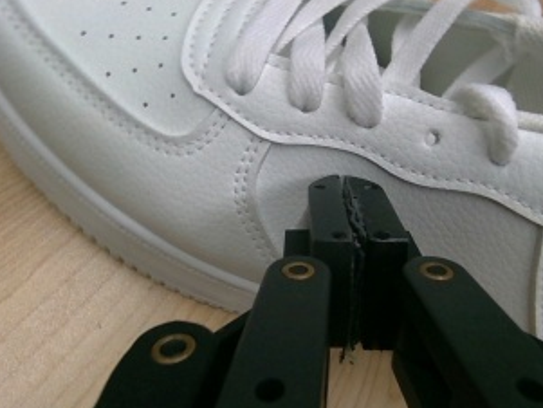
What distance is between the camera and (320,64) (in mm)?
94

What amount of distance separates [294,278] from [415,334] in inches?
0.99

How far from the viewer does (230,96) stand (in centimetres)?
9.8

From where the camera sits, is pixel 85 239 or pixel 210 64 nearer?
pixel 210 64

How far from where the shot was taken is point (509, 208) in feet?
0.288

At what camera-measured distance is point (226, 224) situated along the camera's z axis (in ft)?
0.340

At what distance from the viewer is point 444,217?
9.4cm

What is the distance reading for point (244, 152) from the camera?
9.9 centimetres

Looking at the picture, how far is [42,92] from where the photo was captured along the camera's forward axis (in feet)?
0.389

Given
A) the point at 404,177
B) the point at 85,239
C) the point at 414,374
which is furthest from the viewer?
the point at 85,239

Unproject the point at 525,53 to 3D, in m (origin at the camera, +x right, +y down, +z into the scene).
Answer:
(0.068, -0.040, 0.099)

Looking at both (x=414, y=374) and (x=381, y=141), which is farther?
(x=381, y=141)

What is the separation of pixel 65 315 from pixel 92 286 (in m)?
0.011

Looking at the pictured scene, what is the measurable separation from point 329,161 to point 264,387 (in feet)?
0.200

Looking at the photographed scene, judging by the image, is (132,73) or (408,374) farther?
(132,73)

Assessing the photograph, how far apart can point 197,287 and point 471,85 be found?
9.3 centimetres

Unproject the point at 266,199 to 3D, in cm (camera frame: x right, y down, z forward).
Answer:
(-0.1, -0.1, 10.1)

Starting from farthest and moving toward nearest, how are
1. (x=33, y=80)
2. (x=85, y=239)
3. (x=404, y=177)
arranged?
(x=85, y=239) → (x=33, y=80) → (x=404, y=177)

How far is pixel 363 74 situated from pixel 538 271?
6.3 centimetres

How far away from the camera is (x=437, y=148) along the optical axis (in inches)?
3.57

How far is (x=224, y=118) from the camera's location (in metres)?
0.099

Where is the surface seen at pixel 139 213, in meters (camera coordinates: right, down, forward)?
(-0.039, 0.003, 0.119)

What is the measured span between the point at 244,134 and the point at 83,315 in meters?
0.080
